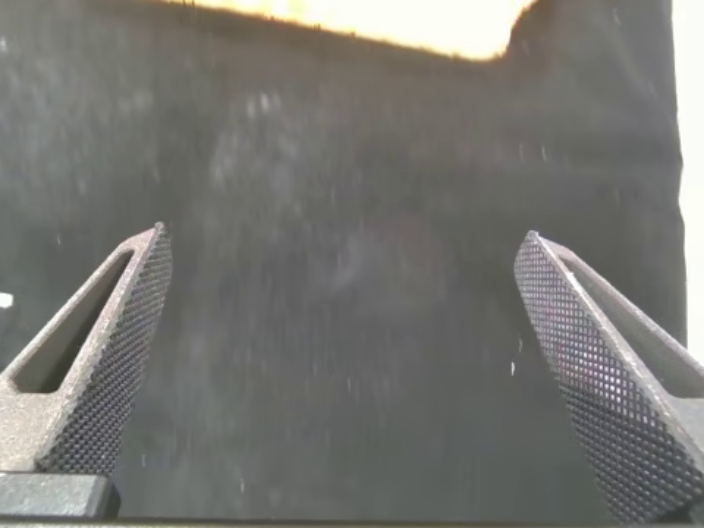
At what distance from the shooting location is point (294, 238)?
1.139 feet

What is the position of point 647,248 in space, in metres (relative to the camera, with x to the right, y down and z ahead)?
(0.218, -0.011, 0.373)

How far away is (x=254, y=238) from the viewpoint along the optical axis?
344mm

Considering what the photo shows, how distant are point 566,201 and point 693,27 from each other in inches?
8.15

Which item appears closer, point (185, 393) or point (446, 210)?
point (185, 393)

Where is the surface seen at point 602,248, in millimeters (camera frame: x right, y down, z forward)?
(184, -11, 369)

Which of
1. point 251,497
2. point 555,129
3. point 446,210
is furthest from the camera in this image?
point 555,129

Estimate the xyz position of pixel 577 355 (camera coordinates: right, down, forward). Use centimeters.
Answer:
(4.8, 2.0, 10.8)

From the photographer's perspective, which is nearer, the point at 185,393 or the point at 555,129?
the point at 185,393

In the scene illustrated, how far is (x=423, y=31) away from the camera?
0.39m

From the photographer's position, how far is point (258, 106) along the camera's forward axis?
1.220 ft

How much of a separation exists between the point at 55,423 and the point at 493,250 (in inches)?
12.88

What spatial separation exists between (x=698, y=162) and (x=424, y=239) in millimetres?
231

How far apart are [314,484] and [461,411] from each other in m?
0.11

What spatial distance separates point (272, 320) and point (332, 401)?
2.70 inches

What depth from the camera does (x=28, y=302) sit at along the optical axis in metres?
0.32

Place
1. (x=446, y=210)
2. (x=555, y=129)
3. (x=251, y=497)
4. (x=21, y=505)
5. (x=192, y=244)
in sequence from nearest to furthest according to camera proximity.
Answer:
(x=21, y=505)
(x=251, y=497)
(x=192, y=244)
(x=446, y=210)
(x=555, y=129)

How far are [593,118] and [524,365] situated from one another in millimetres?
210

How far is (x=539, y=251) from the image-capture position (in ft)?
0.42

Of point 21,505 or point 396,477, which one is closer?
point 21,505

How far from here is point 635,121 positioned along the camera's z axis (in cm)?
40.4

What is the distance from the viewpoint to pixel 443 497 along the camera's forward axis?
31.1 cm

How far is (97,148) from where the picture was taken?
1.146 ft
